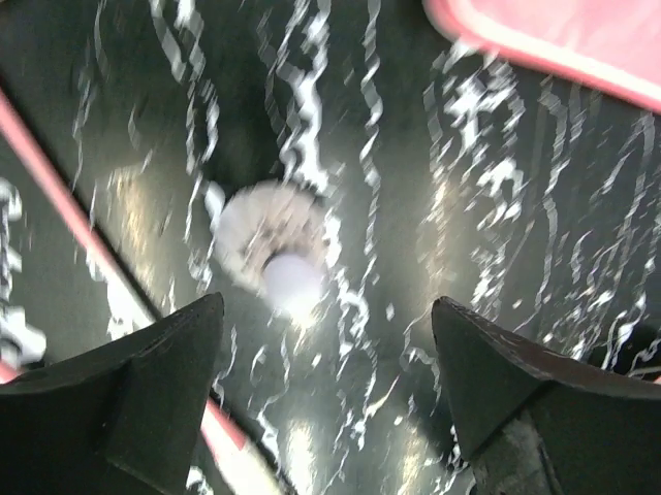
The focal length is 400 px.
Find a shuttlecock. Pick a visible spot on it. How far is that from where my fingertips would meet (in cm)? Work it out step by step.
Where the fingertips would meet: pixel (326, 303), depth ≈ 14.9 cm
Shuttlecock: pixel (266, 231), depth ≈ 23.5 cm
Forward = object depth − fingertip depth = 23.5 − 14.9 = 8.6 cm
Right of the fingertips ≈ -3.6 cm
Down from the fingertips ≈ -3.1 cm
Straight-line distance = √(forward² + right² + down²) = √(8.6² + (-3.6)² + (-3.1)²) = 9.8 cm
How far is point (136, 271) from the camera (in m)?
0.22
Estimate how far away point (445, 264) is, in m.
0.27
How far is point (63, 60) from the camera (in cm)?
18.6
